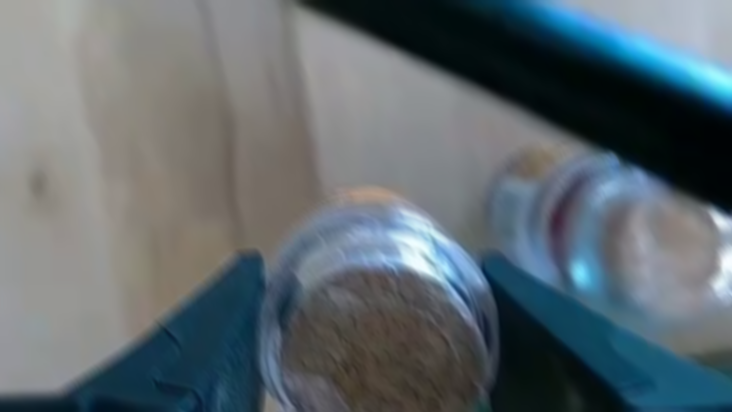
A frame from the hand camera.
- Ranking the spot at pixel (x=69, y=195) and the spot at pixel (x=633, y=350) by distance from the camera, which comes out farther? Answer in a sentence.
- The more distant is the spot at pixel (x=69, y=195).
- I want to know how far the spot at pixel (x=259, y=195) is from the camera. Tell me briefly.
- 20.3 centimetres.
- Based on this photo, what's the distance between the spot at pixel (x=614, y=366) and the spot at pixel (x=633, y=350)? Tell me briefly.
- Approximately 0.5 centimetres.
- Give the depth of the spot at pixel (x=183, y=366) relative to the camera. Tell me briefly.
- 6.3 centimetres.
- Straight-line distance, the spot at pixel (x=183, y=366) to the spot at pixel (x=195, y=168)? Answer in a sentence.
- It comes to 14.3 centimetres.
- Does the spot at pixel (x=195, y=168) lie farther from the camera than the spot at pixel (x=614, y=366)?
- Yes
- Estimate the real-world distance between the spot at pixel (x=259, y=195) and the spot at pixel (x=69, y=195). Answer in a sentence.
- They're about 6.6 centimetres apart.
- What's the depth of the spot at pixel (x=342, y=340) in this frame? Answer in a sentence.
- I'd estimate 8.3 centimetres.
